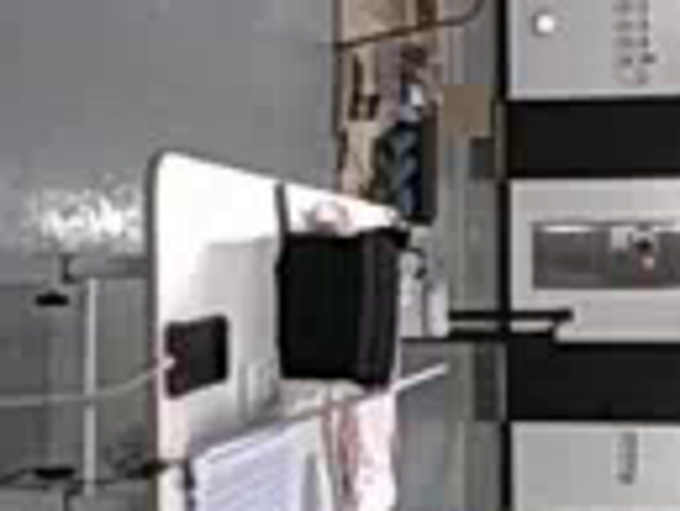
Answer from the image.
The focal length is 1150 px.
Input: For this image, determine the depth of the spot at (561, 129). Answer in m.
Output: 9.24 m
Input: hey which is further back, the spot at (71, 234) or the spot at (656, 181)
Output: the spot at (656, 181)
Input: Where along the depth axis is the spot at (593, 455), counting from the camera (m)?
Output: 9.28 m
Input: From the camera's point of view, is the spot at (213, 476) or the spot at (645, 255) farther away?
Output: the spot at (645, 255)
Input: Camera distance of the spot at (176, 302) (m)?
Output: 1.24 m
